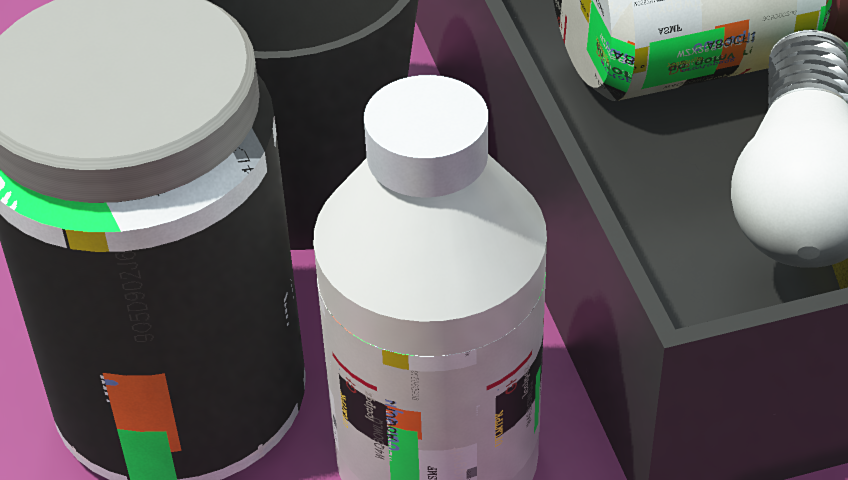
Comparing the bottle at (432, 296) with the point at (799, 215), the object at greater depth is the point at (799, 215).
Of the bulb at (799, 156) and the jar at (149, 235), the shallower in depth is the jar.
From the lens, the point at (742, 80) is about 60.6 cm away.
Looking through the camera, the point at (733, 234) is about 55.2 cm away.
Seen from the camera, the point at (511, 6) lies at a depth of 64.0 cm.
Along the camera's viewing axis, the point at (37, 105) is 40.8 cm out.
The depth of the point at (802, 35) is 52.1 cm.
The estimated depth of the point at (669, 21) from the camera is 54.8 cm.
